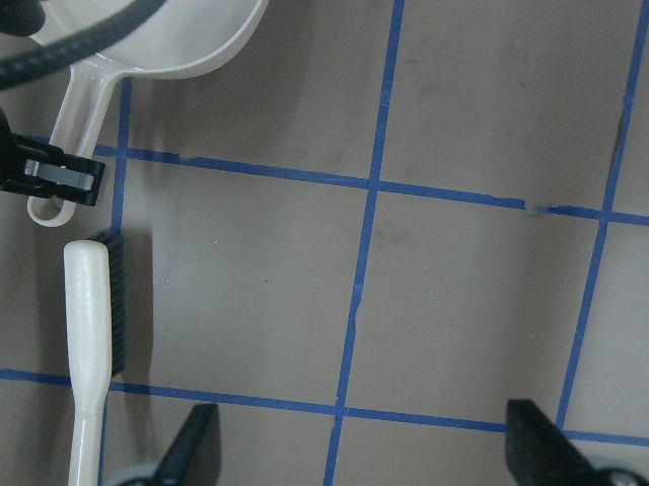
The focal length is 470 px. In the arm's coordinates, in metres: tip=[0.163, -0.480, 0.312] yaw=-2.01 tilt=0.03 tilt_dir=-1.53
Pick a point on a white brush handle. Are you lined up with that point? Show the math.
White brush handle: pixel (86, 257)
Spot straight below the gripper: (331, 276)
Offset right in the image ~ -0.214 m
Offset up in the image ~ 0.029 m
Image right, in the arm's axes = (cos(yaw), sin(yaw)) = (cos(-2.01), sin(-2.01)) = (-0.425, -0.905)
Image up, in the arm's axes = (-sin(yaw), cos(yaw)) = (0.905, -0.425)
Move = offset right * image right + offset up * image up = -0.214 * (-0.425, -0.905) + 0.029 * (0.905, -0.425) = (0.117, 0.181) m
Goal = tip + move = (0.163, -0.480) + (0.117, 0.181) = (0.280, -0.299) m
Distance to move = sqrt(0.117**2 + 0.181**2) = 0.216 m
Lined up (within 0.02 m)? 0.216 >= 0.02, so no
